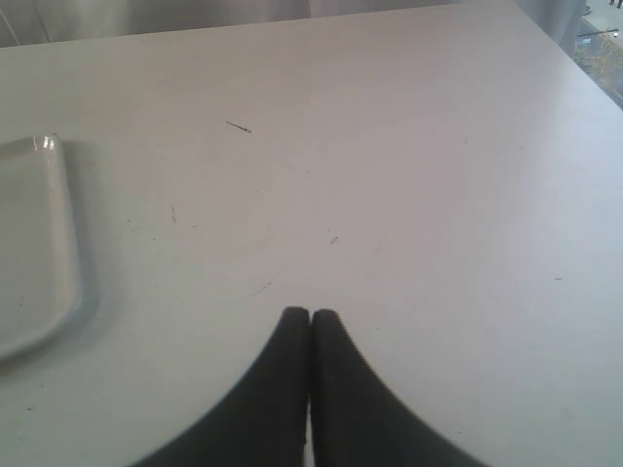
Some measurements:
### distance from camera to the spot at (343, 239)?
32.9 centimeters

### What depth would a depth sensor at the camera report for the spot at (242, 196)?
37.6 centimeters

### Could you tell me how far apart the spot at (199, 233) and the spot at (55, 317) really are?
10.4 centimeters

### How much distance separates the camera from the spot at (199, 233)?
35.0 centimeters

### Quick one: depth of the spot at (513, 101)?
43.0 centimeters

